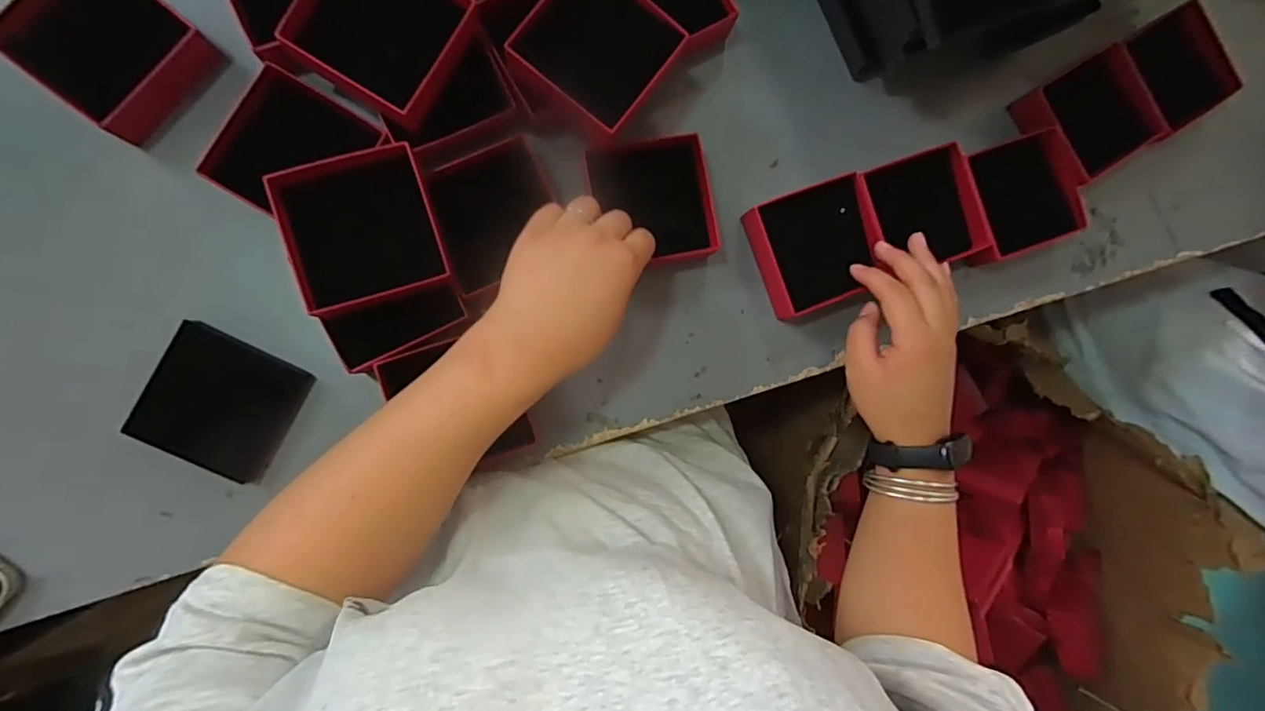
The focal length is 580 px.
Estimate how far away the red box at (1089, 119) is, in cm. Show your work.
Opposite edges: (1020, 132), (1134, 67)
Real size ≈ 10.8 cm
Apparent size = √((1134 - 1020)² + (132 - 67)²) = 131 px
Depth = focal length · real size / apparent size = 580 · 10.8 / 131 = 47.8 cm
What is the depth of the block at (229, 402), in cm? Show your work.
Opposite edges: (152, 372), (286, 436)
Real size ≈ 10.0 cm
Apparent size = √((286 - 152)² + (436 - 372)²) = 148 px
Depth = focal length · real size / apparent size = 580 · 10.0 / 148 = 39.2 cm
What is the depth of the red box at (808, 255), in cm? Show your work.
Opposite edges: (756, 265), (866, 225)
Real size ≈ 9.0 cm
Apparent size = √((866 - 756)² + (265 - 225)²) = 117 px
Depth = focal length · real size / apparent size = 580 · 9.0 / 117 = 44.6 cm
